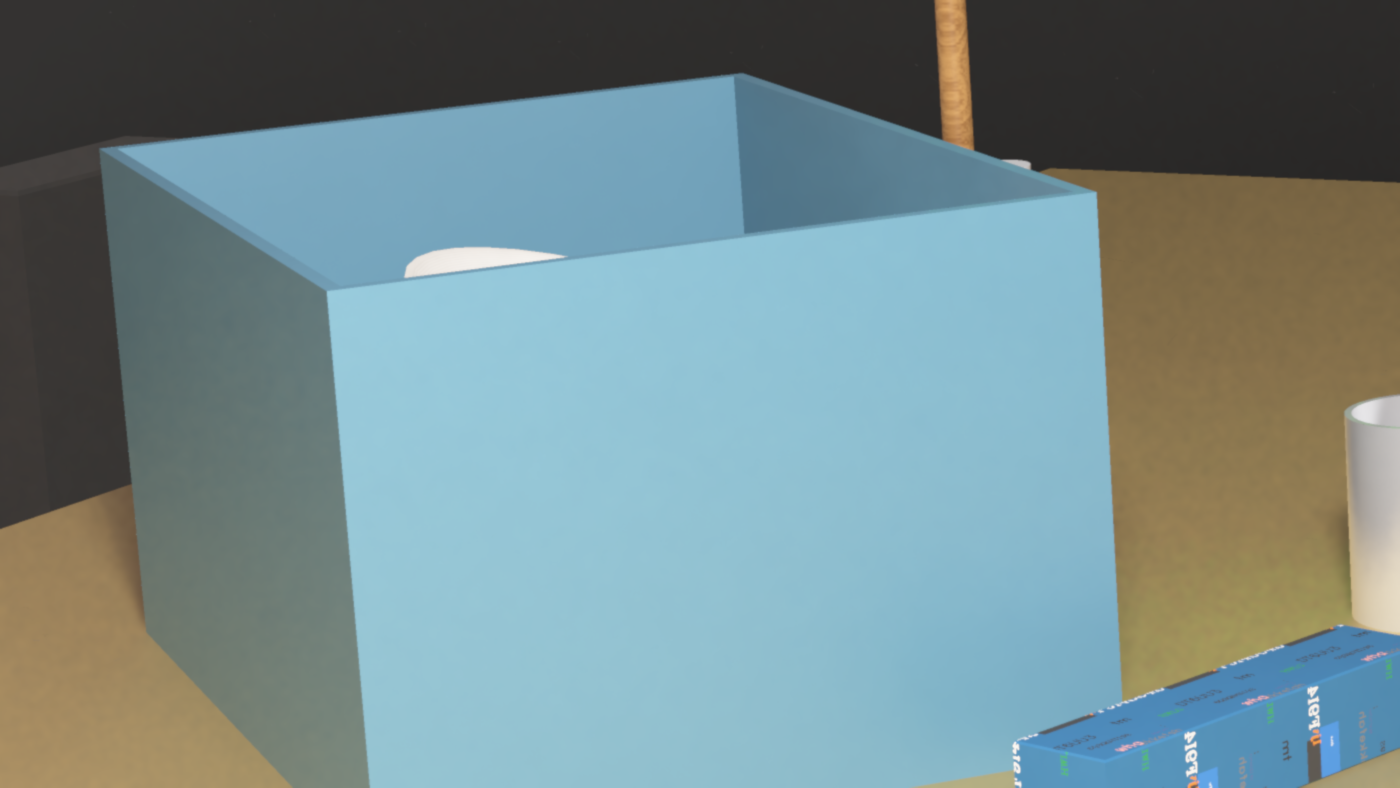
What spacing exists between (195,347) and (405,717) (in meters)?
0.256

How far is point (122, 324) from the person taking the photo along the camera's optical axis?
6.593 feet

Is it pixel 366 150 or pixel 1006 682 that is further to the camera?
pixel 366 150

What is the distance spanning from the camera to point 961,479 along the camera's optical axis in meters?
1.729

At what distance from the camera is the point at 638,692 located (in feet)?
5.583

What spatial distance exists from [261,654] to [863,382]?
28.4 centimetres

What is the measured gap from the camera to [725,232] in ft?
6.896

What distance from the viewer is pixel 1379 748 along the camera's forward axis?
1741mm

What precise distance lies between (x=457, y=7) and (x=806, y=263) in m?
4.354

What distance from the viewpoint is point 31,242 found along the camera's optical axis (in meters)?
4.090

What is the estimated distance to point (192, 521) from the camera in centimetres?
192.0

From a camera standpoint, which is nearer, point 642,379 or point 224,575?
point 642,379

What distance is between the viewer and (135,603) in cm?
210.5

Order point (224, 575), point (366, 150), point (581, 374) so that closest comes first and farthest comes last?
point (581, 374)
point (224, 575)
point (366, 150)

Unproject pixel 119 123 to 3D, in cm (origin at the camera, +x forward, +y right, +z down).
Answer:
(655.9, -83.2, -38.8)

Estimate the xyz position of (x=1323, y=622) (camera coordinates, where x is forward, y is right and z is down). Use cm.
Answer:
(193.4, 26.4, 9.7)

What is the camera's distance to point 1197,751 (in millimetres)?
1667

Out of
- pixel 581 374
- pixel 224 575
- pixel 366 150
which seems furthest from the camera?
pixel 366 150

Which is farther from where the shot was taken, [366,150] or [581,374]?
[366,150]

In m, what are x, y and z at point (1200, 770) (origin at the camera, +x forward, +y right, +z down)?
(1.669, 0.183, 0.137)

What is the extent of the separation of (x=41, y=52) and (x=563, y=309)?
16.706 ft

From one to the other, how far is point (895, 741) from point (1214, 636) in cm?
23.5

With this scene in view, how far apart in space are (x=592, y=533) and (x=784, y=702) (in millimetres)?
103
